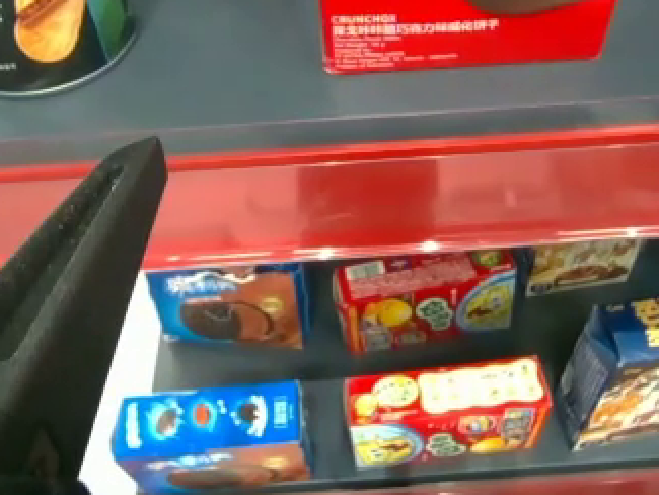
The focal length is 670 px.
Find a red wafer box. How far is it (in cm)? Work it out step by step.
Location: (473, 408)
Edges: (350, 424), (549, 400)
Size in the image = sqrt((549 - 350)**2 + (424 - 400)**2) = 200 px
Physical size ~ 14.5 cm
Depth = focal length * physical size / size in the image = 670 * 14.5 / 200 = 48.6 cm
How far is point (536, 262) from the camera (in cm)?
58.2
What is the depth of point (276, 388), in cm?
49.3
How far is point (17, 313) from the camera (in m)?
0.088
